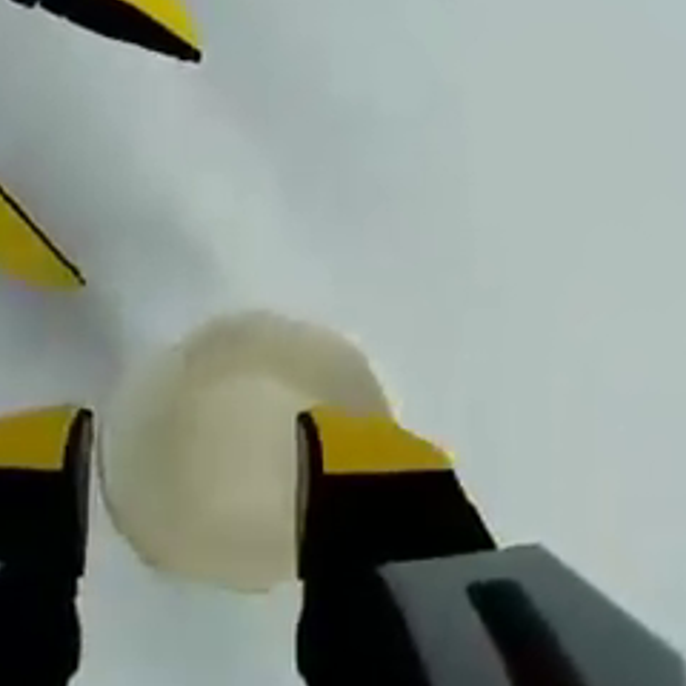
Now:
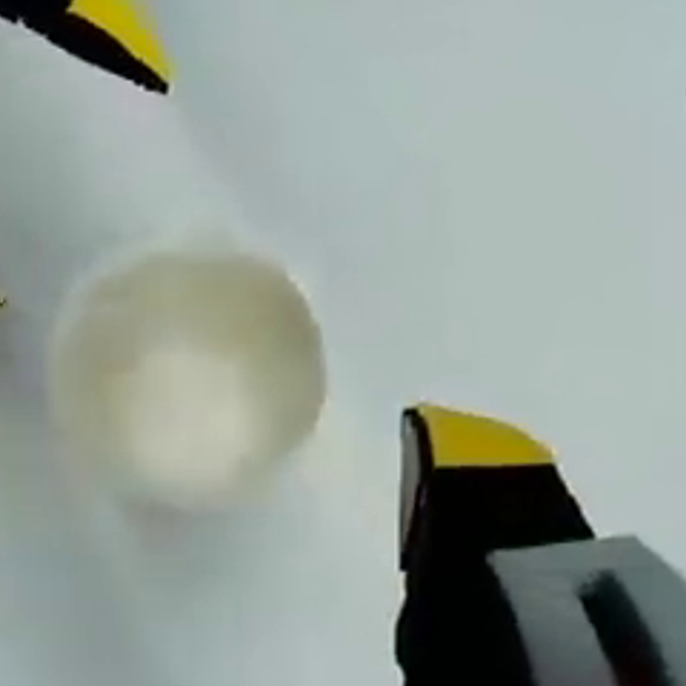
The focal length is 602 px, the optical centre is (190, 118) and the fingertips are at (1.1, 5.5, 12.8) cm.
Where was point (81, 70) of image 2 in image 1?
[109, 43]
